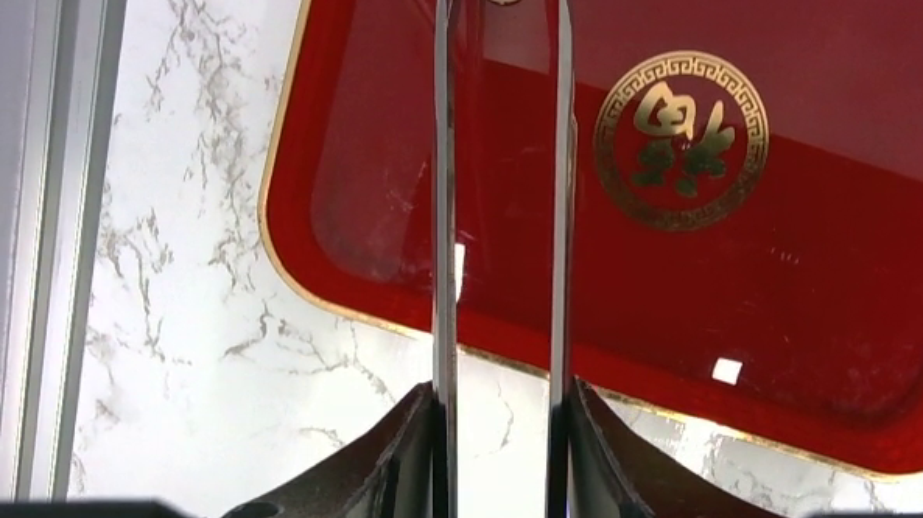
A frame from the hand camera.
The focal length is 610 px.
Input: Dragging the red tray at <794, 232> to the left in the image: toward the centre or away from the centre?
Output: Toward the centre.
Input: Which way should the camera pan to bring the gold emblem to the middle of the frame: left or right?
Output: Right.
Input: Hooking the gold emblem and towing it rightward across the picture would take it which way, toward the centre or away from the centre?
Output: Away from the centre.
